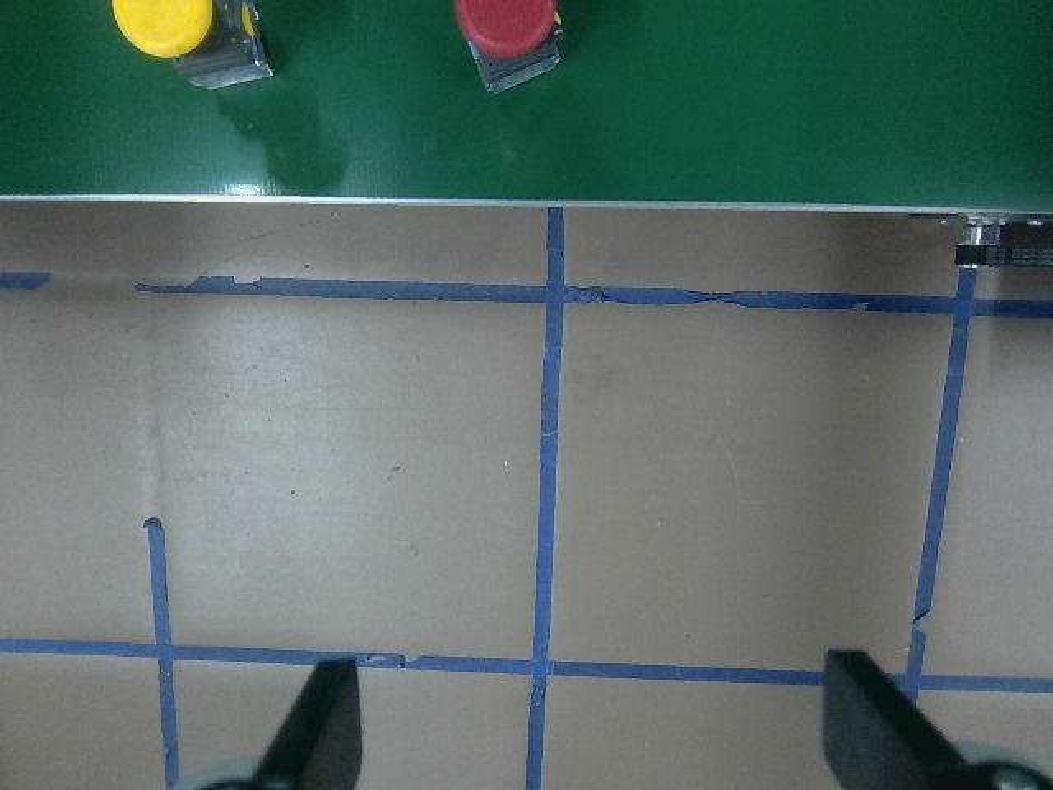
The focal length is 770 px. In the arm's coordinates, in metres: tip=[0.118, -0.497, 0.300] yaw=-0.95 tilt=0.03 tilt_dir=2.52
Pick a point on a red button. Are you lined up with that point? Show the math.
Red button: at (505, 28)
Spot straight below the gripper: (565, 429)
Error right in the picture ~ -0.023 m
Error up in the picture ~ 0.189 m
Picture right, in the arm's axes = (cos(yaw), sin(yaw)) = (cos(-0.95), sin(-0.95)) = (0.582, -0.813)
Picture up, in the arm's axes = (-sin(yaw), cos(yaw)) = (0.813, 0.582)
Move = error right * picture right + error up * picture up = -0.023 * (0.582, -0.813) + 0.189 * (0.813, 0.582) = (0.140, 0.129) m
Goal = tip + move = (0.118, -0.497) + (0.140, 0.129) = (0.258, -0.368) m
Distance to move = sqrt(0.140**2 + 0.129**2) = 0.190 m
Lined up (within 0.02 m)? 0.190 >= 0.02, so no
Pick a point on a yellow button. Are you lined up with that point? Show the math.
Yellow button: at (166, 28)
Spot straight below the gripper: (565, 429)
Error right in the picture ~ -0.160 m
Error up in the picture ~ 0.189 m
Picture right, in the arm's axes = (cos(yaw), sin(yaw)) = (cos(-0.95), sin(-0.95)) = (0.582, -0.813)
Picture up, in the arm's axes = (-sin(yaw), cos(yaw)) = (0.813, 0.582)
Move = error right * picture right + error up * picture up = -0.160 * (0.582, -0.813) + 0.189 * (0.813, 0.582) = (0.061, 0.240) m
Goal = tip + move = (0.118, -0.497) + (0.061, 0.240) = (0.179, -0.257) m
Distance to move = sqrt(0.061**2 + 0.240**2) = 0.248 m
Lined up (within 0.02 m)? 0.248 >= 0.02, so no
